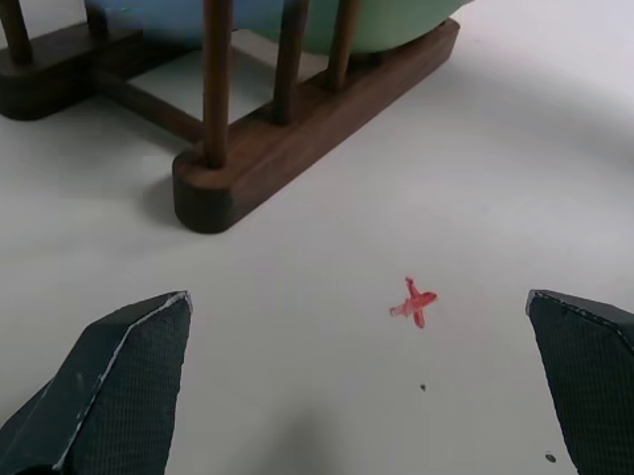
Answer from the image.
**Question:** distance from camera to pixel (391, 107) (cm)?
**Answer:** approx. 25.8 cm

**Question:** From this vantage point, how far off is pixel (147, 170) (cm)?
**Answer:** approx. 19.5 cm

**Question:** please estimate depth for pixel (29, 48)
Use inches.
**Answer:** approx. 8.0 in

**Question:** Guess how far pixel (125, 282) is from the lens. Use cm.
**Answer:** approx. 15.5 cm

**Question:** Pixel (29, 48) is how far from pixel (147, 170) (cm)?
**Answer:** approx. 6.8 cm

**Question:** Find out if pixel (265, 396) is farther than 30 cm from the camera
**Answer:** no

